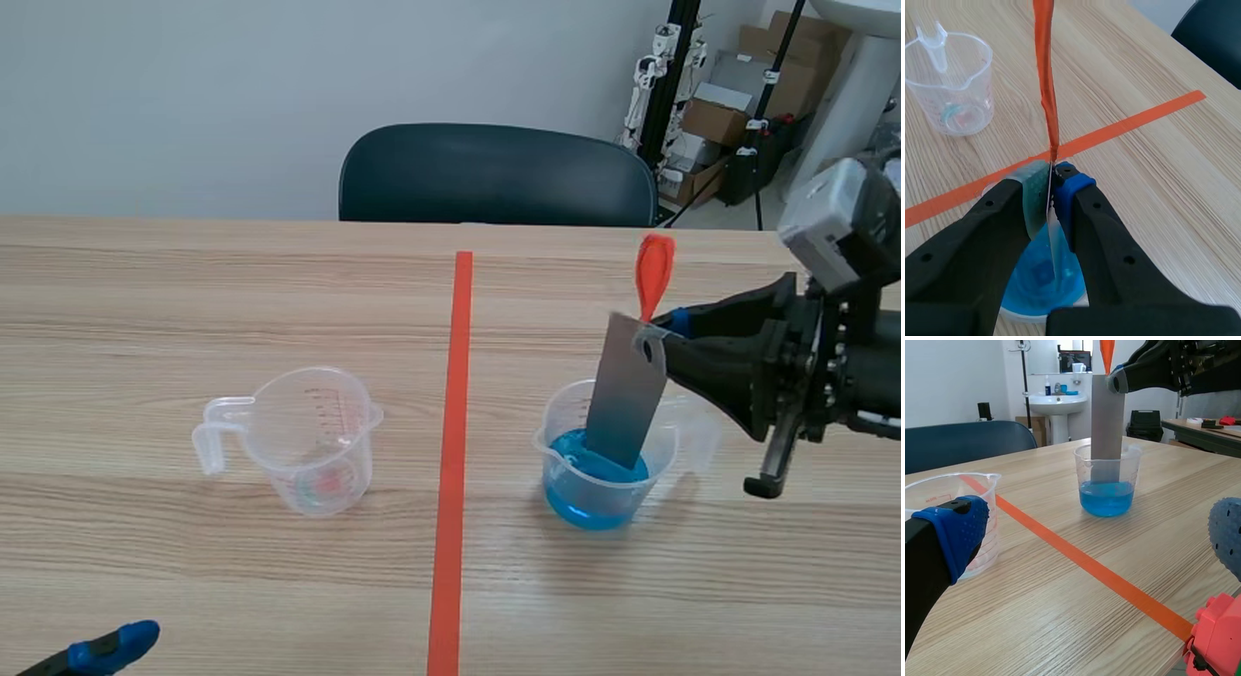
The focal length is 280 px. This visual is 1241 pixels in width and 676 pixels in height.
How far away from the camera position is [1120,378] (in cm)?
32.8

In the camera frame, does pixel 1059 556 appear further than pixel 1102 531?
No

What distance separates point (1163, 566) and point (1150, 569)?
0.015m

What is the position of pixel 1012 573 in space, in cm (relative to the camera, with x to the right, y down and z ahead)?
(-6.2, 6.7, 28.1)

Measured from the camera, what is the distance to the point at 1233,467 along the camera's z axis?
593mm

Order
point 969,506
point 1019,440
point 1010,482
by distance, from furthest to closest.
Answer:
point 1019,440 > point 1010,482 > point 969,506

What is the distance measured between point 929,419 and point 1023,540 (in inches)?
83.11

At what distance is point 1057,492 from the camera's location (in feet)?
1.573

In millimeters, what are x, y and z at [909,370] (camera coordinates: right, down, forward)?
(-1118, -937, 1877)

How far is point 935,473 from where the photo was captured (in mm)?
580

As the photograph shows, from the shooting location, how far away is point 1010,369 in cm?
257.5

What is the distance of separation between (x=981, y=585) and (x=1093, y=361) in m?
2.864

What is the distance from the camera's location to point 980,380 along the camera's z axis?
7.691 ft

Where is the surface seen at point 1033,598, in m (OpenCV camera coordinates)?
(-0.036, 0.083, 0.249)

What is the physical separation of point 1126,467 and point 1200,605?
0.599 ft

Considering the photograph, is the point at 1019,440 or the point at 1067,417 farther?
the point at 1067,417

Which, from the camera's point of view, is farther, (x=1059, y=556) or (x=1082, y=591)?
(x=1059, y=556)

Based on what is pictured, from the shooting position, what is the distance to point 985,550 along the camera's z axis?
275 millimetres

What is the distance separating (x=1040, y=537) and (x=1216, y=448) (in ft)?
2.311

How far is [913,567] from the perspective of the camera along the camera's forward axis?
0.239 feet

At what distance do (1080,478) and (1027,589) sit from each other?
17.5 centimetres

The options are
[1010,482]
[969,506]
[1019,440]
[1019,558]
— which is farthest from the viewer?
[1019,440]

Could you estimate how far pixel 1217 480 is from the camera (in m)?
0.523
